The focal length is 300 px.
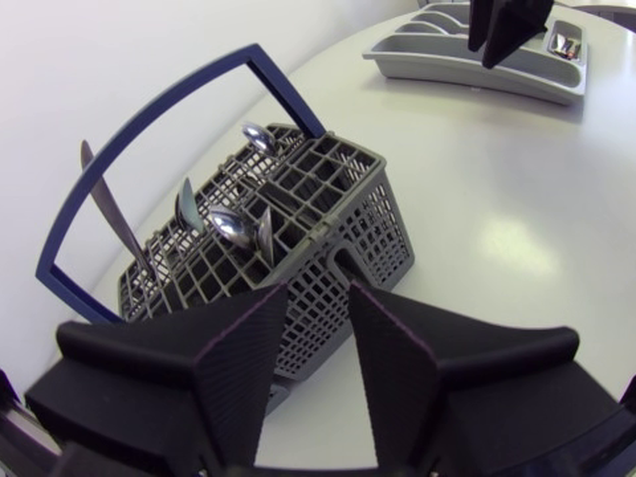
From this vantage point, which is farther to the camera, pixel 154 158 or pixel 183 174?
pixel 183 174

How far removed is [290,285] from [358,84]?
17.70 inches

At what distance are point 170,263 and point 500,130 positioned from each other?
36.7 cm

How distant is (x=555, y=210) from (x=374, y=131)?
10.11 inches

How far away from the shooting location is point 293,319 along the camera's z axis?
0.621ft

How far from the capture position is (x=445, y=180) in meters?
0.29

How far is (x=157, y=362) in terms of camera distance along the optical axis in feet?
0.12

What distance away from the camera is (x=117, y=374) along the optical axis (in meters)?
0.04

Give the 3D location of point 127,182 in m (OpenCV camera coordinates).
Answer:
(-0.399, -0.111, 0.531)

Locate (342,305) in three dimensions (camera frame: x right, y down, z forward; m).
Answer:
(0.018, 0.049, 0.216)

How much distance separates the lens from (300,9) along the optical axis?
634 mm

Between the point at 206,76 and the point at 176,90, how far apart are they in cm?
1.9

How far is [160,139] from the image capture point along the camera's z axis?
0.55 metres

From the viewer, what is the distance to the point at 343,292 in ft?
0.69

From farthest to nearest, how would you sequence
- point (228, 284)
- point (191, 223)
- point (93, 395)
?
point (191, 223), point (228, 284), point (93, 395)

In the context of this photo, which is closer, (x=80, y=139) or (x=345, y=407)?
(x=345, y=407)

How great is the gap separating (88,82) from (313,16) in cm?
60.7

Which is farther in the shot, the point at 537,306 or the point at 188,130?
the point at 188,130

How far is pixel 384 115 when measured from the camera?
0.40 m

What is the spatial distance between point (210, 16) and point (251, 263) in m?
0.63

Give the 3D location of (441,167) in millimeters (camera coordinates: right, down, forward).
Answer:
(135, -76, 301)

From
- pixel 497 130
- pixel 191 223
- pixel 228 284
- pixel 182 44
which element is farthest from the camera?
pixel 182 44

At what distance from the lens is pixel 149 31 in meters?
0.43
